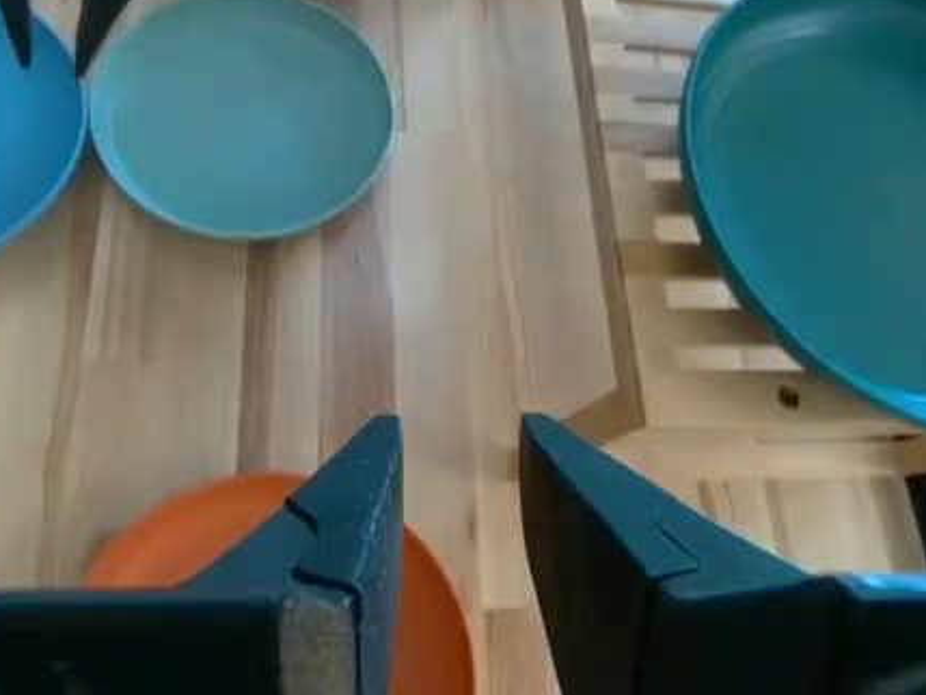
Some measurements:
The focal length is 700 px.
Are my fingertips within 160 mm of the sage plate seen at (240,108)? Format: JSON
Answer:
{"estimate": false}
